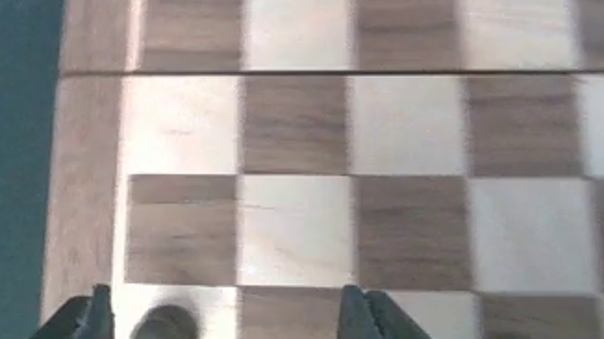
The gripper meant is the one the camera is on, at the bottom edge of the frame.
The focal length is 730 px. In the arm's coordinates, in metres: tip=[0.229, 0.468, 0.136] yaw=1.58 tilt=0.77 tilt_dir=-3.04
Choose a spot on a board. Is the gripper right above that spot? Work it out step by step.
Board: pixel (497, 95)
Going straight down, the gripper lands at: (262, 323)
Offset right in the picture ≈ 0.067 m
Offset up in the picture ≈ 0.059 m
Picture right, in the arm's axes = (cos(yaw), sin(yaw)) = (cos(1.58), sin(1.58)) = (-0.009, 1.000)
Picture up, in the arm's axes = (-sin(yaw), cos(yaw)) = (-1.000, -0.009)
Move = offset right · picture right + offset up · picture up = 0.067 · (-0.009, 1.000) + 0.059 · (-1.000, -0.009) = (-0.060, 0.066) m
Target = tip + move = (0.229, 0.468) + (-0.060, 0.066) = (0.169, 0.534) m
Distance to move = √((-0.060)² + 0.066²) = 0.089 m
Lined up (within 0.02 m)? 0.089 ≥ 0.02, so no
